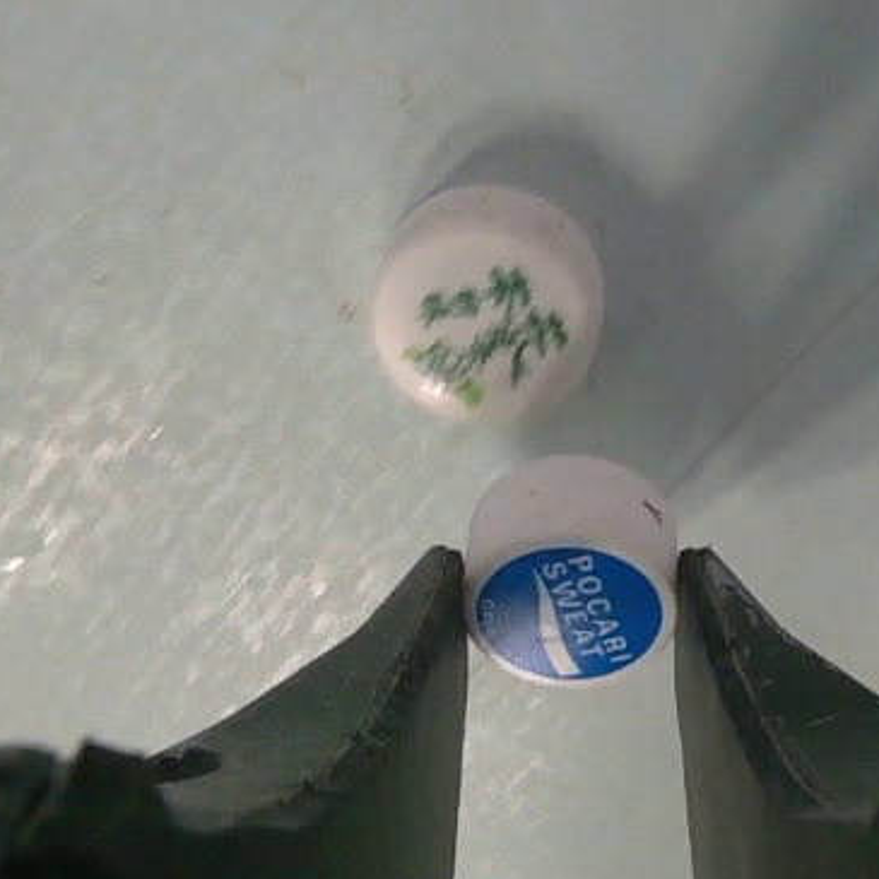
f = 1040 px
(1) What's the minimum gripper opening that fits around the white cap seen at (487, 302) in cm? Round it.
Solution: About 3 cm.
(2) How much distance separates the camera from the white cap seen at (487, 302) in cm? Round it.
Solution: About 13 cm.
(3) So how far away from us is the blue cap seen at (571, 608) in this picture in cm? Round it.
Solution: About 13 cm.
